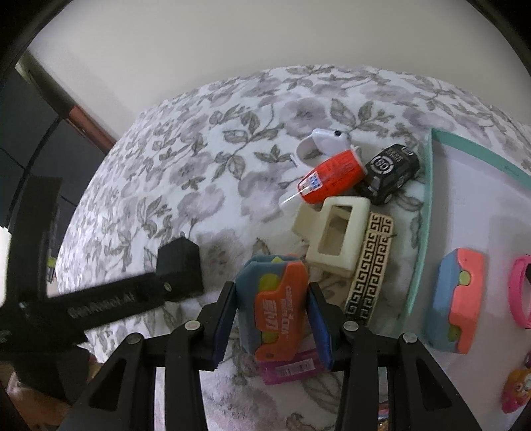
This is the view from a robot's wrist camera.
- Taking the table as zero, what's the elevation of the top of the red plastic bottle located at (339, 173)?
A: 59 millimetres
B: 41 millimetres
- B: 41 millimetres
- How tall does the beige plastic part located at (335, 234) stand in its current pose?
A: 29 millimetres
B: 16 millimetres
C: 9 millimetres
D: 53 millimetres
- A: 29 millimetres
